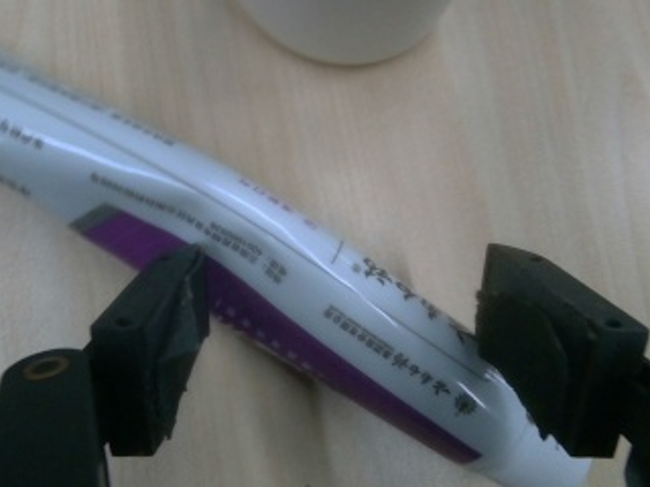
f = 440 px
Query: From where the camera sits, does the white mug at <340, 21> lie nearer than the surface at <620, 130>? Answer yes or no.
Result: Yes
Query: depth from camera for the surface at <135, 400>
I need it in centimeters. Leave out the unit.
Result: 6.3
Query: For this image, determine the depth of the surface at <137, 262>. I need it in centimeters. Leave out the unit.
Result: 9.5
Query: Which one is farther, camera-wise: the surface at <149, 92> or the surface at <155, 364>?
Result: surface at <149, 92>
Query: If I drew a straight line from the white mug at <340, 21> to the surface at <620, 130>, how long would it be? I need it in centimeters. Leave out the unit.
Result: 10.4
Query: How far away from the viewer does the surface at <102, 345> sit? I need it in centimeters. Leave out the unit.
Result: 6.1
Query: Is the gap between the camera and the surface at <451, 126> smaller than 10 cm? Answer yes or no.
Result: No
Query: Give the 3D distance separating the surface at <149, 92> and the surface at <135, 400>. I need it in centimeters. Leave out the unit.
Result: 9.6
